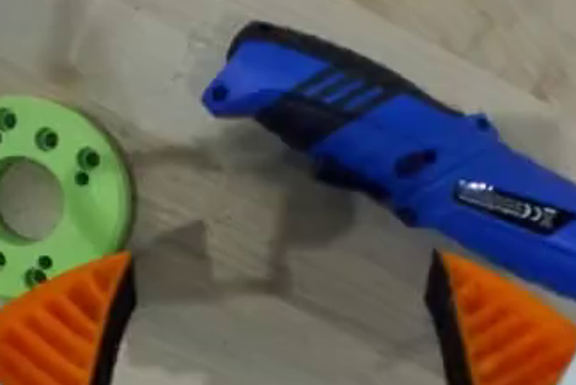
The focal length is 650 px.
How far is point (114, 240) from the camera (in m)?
0.271
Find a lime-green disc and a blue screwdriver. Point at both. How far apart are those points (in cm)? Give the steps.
Lime-green disc: at (7, 130), depth ≈ 26.7 cm
Blue screwdriver: at (403, 149), depth ≈ 25.1 cm
Gap across the image ≈ 16.0 cm
Depth gap = 26.7 - 25.1 = 1.6 cm
Distance = √(gap across the image² + depth gap²) = √(16.0² + 1.6²) = 16.1 cm
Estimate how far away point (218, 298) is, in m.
0.295
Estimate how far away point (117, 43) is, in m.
0.282
